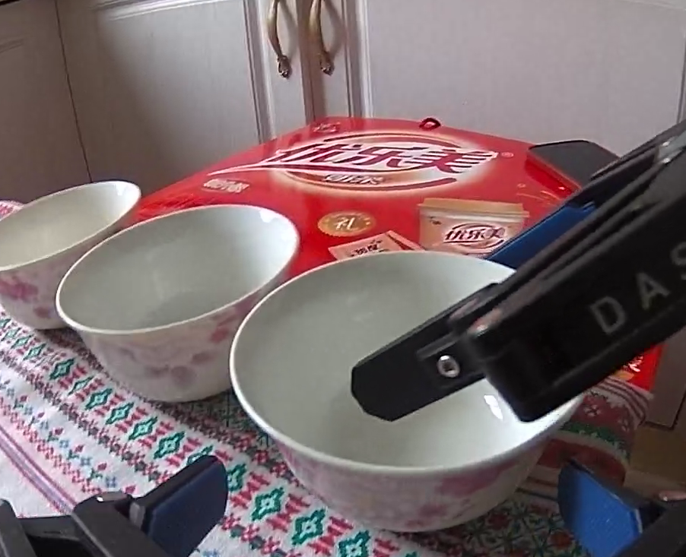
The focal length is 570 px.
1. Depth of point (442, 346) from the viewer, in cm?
12.5 cm
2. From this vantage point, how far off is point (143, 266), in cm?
27.0 cm
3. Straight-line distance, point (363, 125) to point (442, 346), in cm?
51.0 cm
